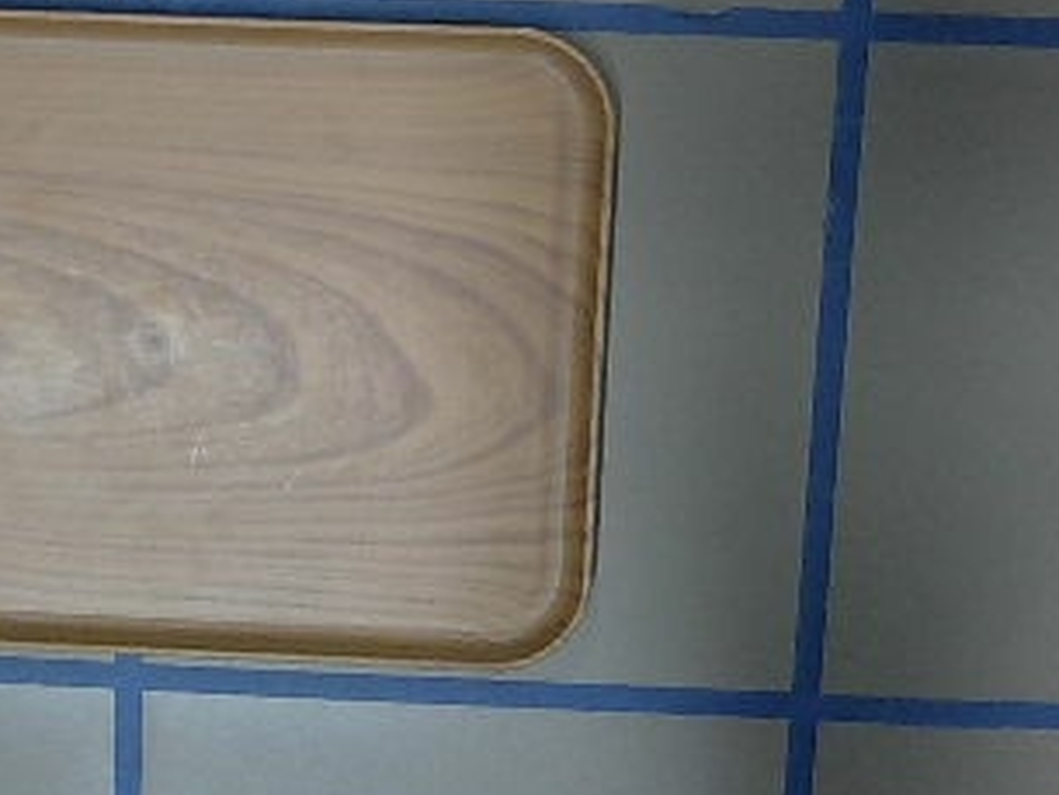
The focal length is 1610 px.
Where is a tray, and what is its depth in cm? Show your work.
Pixel: (164, 335)
Opposite edges: (141, 647), (163, 23)
Size in the image = sqrt((163 - 141)^2 + (647 - 23)^2) = 624 px
Real size: about 22.1 cm
Depth = focal length * real size / size in the image = 1610 * 22.1 / 624 = 57.0 cm
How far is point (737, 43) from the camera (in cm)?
54.3
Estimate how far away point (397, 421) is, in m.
0.561
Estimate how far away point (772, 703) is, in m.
0.573
